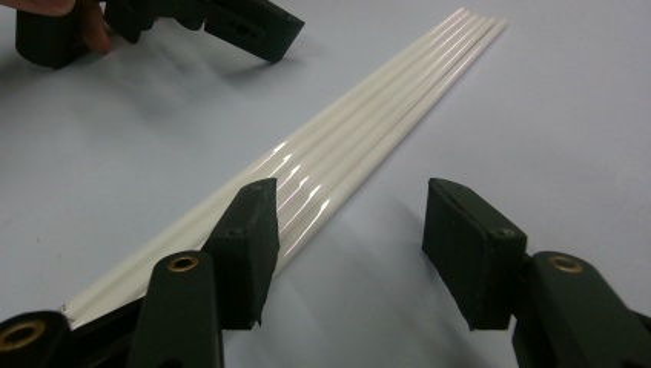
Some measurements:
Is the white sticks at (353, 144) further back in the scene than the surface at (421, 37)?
No
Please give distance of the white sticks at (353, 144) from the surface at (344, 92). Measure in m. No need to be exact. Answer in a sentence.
Taking depth into account, the white sticks at (353, 144) and the surface at (344, 92) are 0.03 meters apart.
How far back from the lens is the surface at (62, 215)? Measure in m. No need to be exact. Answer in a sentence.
Relative to the camera, the surface at (62, 215) sits at a depth of 0.13 meters.
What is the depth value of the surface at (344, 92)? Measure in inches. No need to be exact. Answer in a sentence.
From the lens, the surface at (344, 92) is about 6 inches away.
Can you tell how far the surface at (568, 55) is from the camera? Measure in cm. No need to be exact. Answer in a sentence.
The distance from the camera to the surface at (568, 55) is 15 centimeters.
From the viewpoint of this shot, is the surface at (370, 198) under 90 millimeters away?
No
